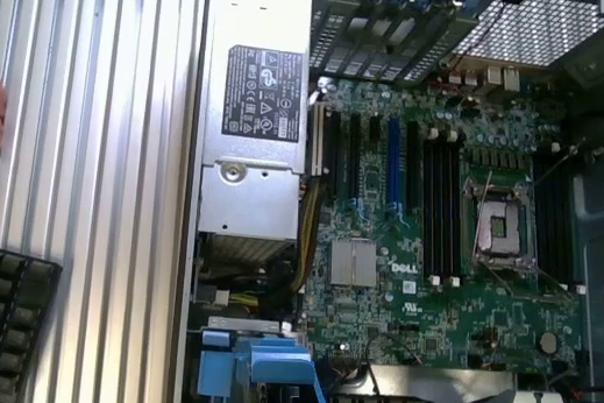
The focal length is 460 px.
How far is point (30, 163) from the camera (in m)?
0.443
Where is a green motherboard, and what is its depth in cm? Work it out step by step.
Position in the image: (386, 302)
Opposite edges: (439, 366), (456, 89)
Apparent size = sqrt((456 - 439)^2 + (366 - 89)^2) = 278 px
True size ≈ 28.4 cm
Distance = focal length * true size / apparent size = 460 * 28.4 / 278 = 47.0 cm
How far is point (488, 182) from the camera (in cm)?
45.7
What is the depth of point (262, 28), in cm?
30.7
